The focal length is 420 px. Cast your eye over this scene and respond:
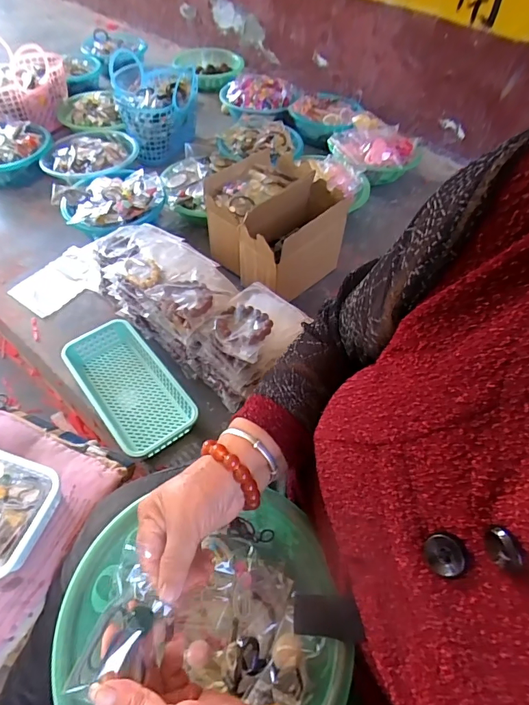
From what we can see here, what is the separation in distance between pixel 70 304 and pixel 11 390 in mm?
274

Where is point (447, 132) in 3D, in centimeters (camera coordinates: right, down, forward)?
(53.7, -64.8, 122.9)

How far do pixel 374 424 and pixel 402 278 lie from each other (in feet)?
0.327

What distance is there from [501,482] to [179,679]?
0.272m

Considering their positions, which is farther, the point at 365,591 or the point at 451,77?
the point at 451,77

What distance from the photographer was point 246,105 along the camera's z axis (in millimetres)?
1288

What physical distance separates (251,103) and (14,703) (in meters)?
1.444

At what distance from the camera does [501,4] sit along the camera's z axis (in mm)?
949

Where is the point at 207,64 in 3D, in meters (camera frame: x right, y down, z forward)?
(-0.218, -1.096, 1.589)

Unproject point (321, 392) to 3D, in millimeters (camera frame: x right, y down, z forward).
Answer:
(54, 38, 401)

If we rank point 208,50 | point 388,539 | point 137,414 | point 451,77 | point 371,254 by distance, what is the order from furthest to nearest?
1. point 208,50
2. point 451,77
3. point 371,254
4. point 137,414
5. point 388,539

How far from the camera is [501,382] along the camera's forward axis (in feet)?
0.689

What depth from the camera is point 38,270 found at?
35.91 inches

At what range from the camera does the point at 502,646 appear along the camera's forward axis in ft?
0.671

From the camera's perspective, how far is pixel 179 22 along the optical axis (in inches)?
69.86

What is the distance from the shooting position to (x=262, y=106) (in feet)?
4.174

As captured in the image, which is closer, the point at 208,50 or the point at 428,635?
the point at 428,635

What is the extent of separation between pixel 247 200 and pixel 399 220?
18.77 inches

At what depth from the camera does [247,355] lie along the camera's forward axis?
2.077 feet

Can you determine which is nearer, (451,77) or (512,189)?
(512,189)

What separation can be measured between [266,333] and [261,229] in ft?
0.884

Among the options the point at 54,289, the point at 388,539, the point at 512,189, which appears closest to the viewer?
the point at 512,189

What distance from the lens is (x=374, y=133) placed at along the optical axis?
1.144 m
